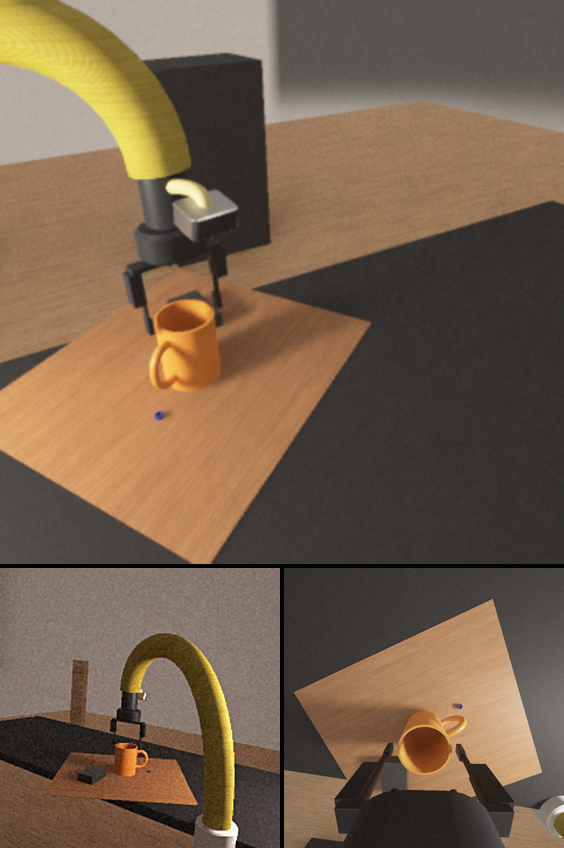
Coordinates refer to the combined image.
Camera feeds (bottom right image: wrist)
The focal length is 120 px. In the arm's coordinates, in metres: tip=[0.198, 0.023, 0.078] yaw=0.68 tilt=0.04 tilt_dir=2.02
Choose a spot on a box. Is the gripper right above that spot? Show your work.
Box: pixel (394, 775)
Where the gripper would land: (424, 727)
Error right in the image ≈ -0.059 m
Error up in the image ≈ -0.092 m
Image right, in the arm's axes = (cos(yaw), sin(yaw)) = (cos(0.68), sin(0.68)) = (0.778, 0.629)
Image up, in the arm's axes = (-sin(yaw), cos(yaw)) = (-0.629, 0.778)
Move = error right * image right + error up * image up = -0.059 * (0.778, 0.629) + (-0.092) * (-0.629, 0.778) = (0.012, -0.109) m
Goal = tip + move = (0.198, 0.023) + (0.012, -0.109) = (0.210, -0.086) m
Distance to move = sqrt(0.012^2 + (-0.109)^2) = 0.110 m
Lined up (within 0.02 m)? 0.110 >= 0.02, so no
